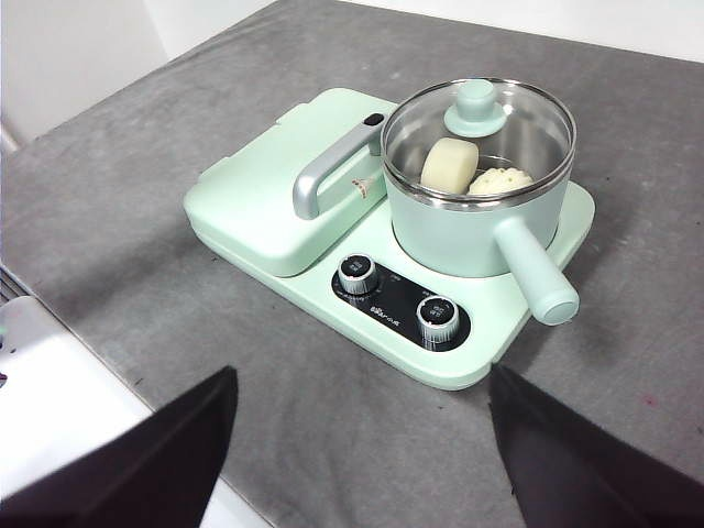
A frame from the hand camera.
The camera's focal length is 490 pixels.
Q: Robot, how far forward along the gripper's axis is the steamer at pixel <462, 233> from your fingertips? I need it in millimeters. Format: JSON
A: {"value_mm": 265}
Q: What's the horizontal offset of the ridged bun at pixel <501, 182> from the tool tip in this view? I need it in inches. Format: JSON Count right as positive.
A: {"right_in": 4.5}
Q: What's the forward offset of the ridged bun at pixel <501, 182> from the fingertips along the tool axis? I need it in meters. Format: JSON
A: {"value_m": 0.295}
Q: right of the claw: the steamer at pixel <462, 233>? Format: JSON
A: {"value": true}
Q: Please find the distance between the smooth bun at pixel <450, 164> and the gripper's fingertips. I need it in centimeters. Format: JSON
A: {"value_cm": 33.2}
